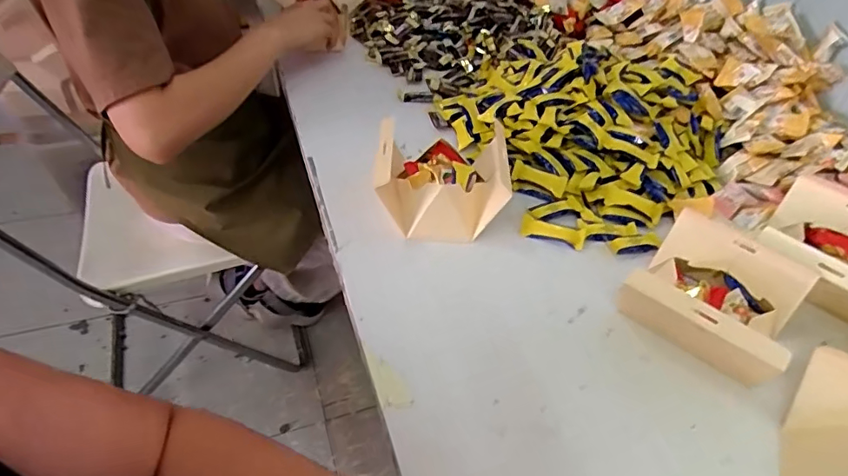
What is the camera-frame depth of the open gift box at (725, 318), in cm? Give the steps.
Edge pixels: (629, 274), (789, 364)
Physical size across the line of sight ~ 16.8 cm
Size in the image = sqrt((789 - 629)**2 + (364 - 274)**2) = 184 px
Focal length ~ 520 px
Distance = focal length * physical size / size in the image = 520 * 16.8 / 184 = 47.5 cm
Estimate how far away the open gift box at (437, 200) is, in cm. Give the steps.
Edge pixels: (373, 180), (511, 180)
Physical size across the line of sight ~ 15.1 cm
Size in the image = 511 - 373 = 138 px
Distance = focal length * physical size / size in the image = 520 * 15.1 / 138 = 56.9 cm
